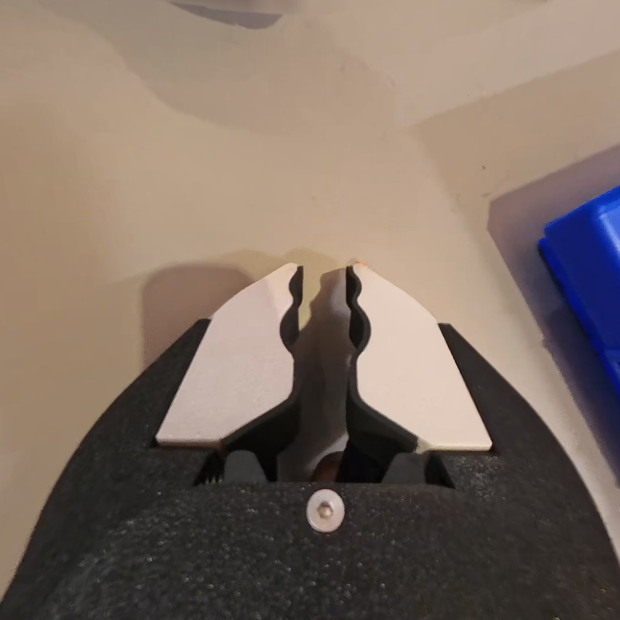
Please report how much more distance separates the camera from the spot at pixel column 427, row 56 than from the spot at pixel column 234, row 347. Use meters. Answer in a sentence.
Depth-wise, the spot at pixel column 427, row 56 exceeds the spot at pixel column 234, row 347 by 0.083 m.
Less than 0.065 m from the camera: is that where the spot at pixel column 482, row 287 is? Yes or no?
No.
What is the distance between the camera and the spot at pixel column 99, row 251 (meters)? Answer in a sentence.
Along the camera's viewing axis, the spot at pixel column 99, row 251 is 0.146 m out.
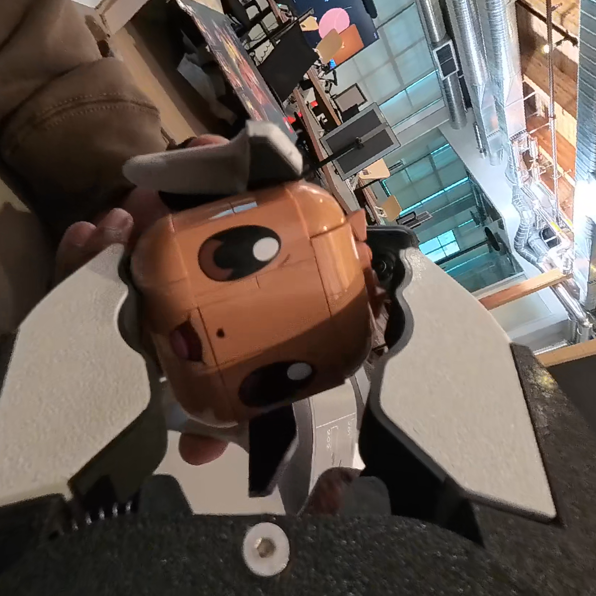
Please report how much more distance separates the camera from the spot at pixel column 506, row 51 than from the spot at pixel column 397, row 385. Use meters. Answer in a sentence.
Depth-wise, the spot at pixel column 506, row 51 exceeds the spot at pixel column 397, row 385 by 4.693 m.
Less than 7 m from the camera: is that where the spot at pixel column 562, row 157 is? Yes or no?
Yes.
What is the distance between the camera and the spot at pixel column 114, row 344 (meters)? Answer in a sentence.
Along the camera's viewing axis, the spot at pixel column 114, row 344 is 0.083 m out.
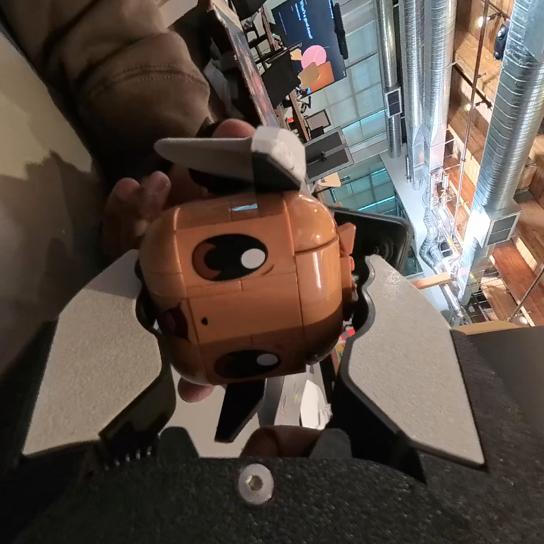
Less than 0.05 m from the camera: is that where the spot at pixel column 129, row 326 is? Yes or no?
No.
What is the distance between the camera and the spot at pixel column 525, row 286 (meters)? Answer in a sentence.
Along the camera's viewing axis, the spot at pixel column 525, row 286 is 4.833 m out.
